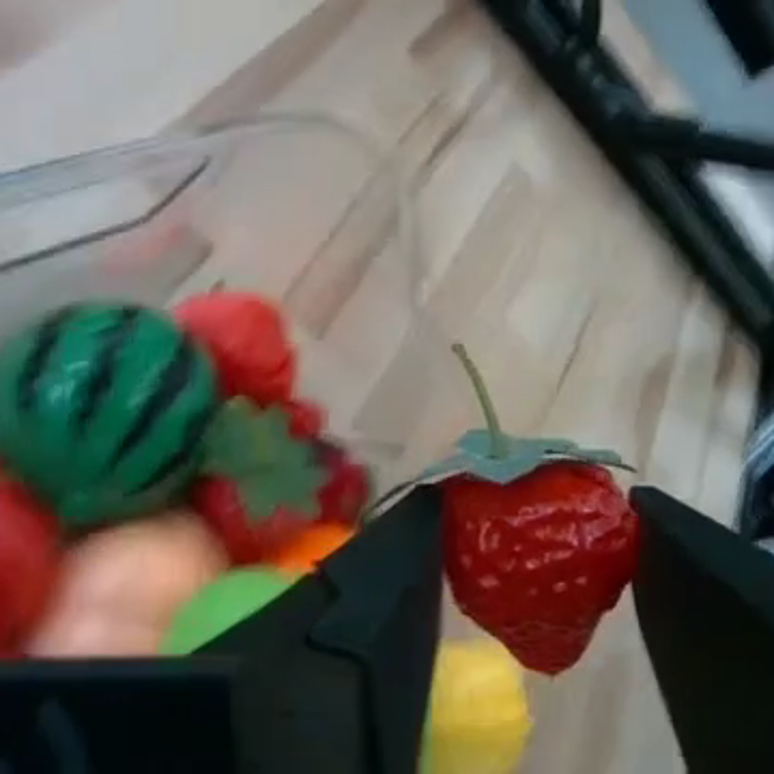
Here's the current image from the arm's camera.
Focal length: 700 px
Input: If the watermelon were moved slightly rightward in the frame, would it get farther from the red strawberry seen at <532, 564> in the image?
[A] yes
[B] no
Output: [B] no
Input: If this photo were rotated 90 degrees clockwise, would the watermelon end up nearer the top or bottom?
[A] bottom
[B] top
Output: [B] top
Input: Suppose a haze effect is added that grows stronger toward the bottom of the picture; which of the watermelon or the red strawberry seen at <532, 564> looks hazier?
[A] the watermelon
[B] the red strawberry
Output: [B] the red strawberry
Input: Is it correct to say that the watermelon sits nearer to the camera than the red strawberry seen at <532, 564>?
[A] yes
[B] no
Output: [B] no
